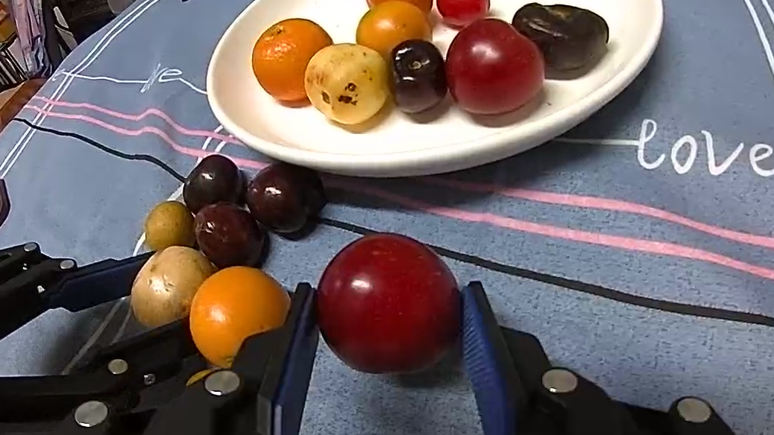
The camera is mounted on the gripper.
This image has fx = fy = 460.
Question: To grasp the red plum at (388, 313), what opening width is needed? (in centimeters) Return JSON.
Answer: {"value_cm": 3.6}

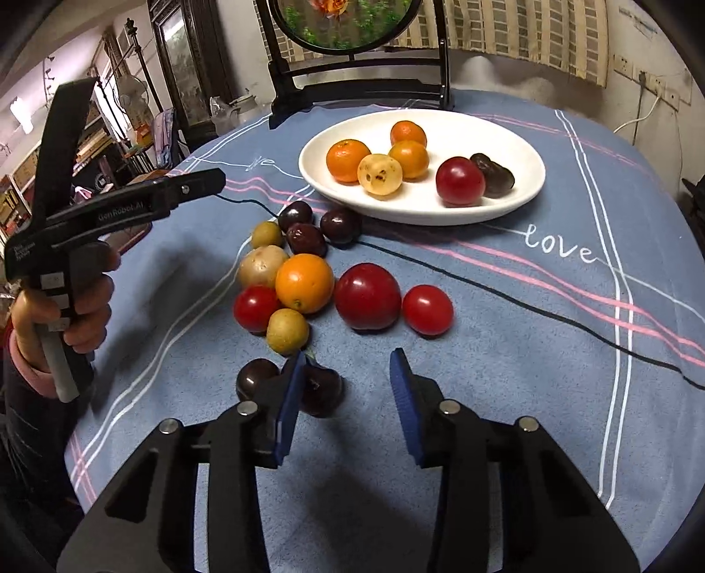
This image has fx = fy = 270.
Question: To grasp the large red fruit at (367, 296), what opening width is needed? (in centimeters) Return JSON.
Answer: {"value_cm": 3.7}

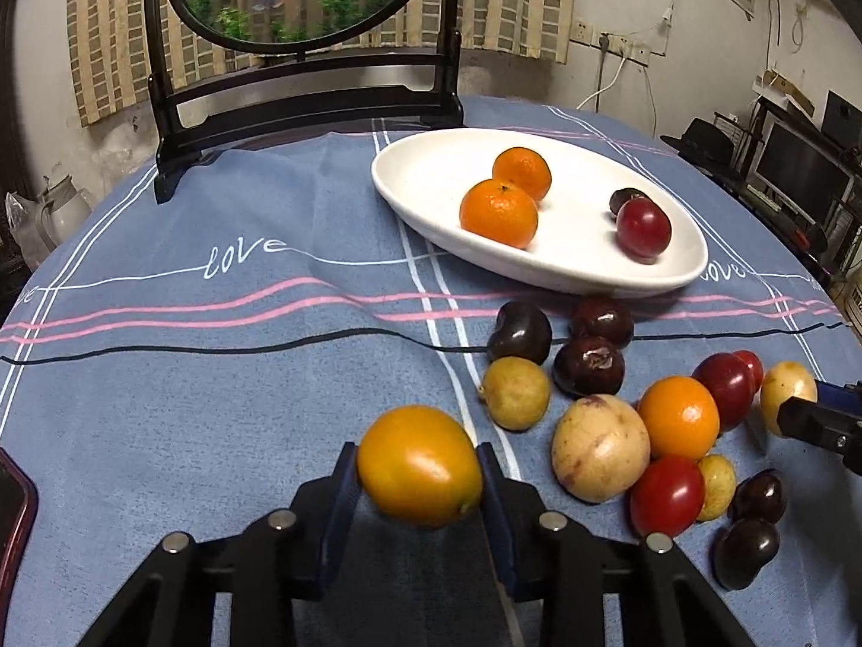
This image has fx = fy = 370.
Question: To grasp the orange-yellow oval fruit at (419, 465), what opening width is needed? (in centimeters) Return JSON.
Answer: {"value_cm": 3.5}

